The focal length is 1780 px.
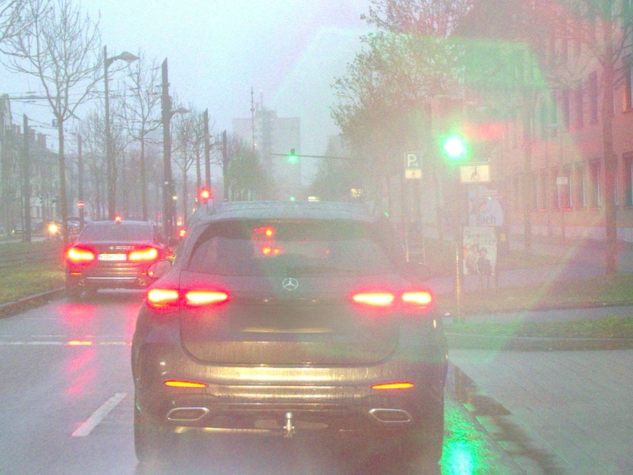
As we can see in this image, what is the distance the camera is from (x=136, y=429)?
961 centimetres

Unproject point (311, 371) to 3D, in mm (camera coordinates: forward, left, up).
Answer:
(9676, 28, -724)

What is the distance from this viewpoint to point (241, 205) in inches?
382

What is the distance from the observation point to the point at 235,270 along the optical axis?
9.68 metres

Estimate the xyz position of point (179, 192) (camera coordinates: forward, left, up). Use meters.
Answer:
(9.68, 0.74, 0.24)

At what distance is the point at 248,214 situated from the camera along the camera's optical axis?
31.8ft

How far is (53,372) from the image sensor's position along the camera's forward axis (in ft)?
31.6

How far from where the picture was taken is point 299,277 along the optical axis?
9.68 meters

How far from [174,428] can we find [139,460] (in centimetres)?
26

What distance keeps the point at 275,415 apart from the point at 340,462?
435 millimetres

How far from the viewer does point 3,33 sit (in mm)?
33472

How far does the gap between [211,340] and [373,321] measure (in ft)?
2.90

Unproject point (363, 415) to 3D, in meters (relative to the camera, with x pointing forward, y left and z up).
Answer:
(9.65, -0.25, -0.96)

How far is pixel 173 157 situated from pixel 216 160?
248mm

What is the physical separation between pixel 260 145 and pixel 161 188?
599 mm

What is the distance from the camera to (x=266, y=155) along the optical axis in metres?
9.73

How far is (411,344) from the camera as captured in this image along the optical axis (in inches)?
382

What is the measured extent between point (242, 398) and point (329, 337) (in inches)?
22.8
